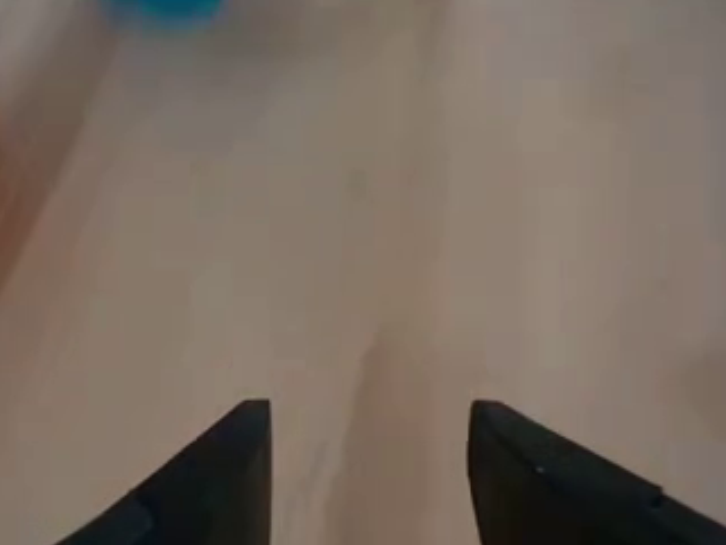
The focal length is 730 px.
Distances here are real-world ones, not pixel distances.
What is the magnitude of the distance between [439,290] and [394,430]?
0.166 feet

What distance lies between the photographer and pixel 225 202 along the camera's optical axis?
245 millimetres

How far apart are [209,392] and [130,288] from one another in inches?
1.76

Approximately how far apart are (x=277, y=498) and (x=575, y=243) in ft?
0.425

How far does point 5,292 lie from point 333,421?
10.8 cm

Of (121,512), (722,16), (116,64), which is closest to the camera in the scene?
(121,512)

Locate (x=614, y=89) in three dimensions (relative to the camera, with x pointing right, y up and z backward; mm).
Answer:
(97, 71, -296)

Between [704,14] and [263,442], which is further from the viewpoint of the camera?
[704,14]

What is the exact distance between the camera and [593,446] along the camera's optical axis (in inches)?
8.03

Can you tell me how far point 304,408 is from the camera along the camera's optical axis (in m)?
0.203

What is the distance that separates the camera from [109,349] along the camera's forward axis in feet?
0.682

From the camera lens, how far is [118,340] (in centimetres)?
21.0

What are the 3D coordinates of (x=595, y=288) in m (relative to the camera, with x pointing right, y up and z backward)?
(0.073, -0.005, -0.237)

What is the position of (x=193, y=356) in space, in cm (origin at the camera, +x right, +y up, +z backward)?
(-5.0, -2.4, -20.9)

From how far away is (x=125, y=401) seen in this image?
19.9cm

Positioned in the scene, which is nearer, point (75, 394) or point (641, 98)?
point (75, 394)

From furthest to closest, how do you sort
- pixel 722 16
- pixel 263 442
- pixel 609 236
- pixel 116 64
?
pixel 722 16 > pixel 116 64 > pixel 609 236 > pixel 263 442

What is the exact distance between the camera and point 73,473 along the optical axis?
7.29 inches

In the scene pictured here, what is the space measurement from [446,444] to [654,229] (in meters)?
0.110

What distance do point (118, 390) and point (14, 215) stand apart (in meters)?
0.077

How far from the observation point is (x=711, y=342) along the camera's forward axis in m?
0.228

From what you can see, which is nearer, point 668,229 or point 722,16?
point 668,229

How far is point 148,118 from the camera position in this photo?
26.6 cm
